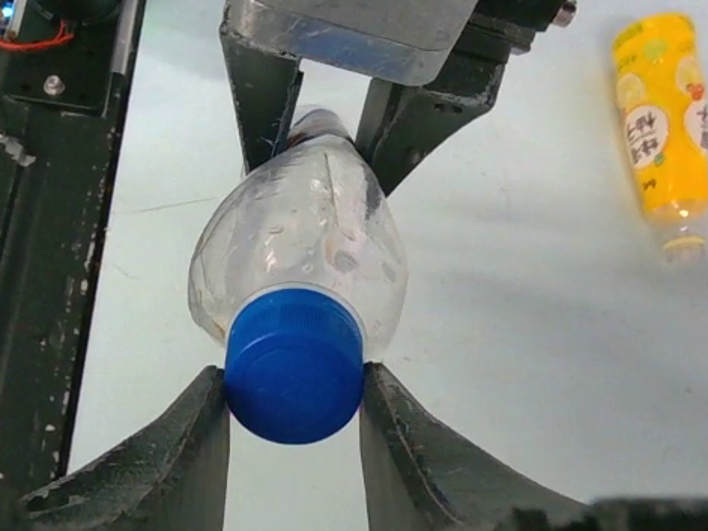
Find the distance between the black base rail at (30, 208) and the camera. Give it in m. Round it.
0.42 meters.

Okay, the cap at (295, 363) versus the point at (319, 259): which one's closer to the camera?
The cap at (295, 363).

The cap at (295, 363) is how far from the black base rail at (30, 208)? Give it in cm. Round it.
36 centimeters.

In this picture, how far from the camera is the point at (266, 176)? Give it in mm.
180 millimeters.

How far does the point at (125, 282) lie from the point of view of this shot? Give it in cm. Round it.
43 centimeters.

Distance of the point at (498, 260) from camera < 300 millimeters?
No.

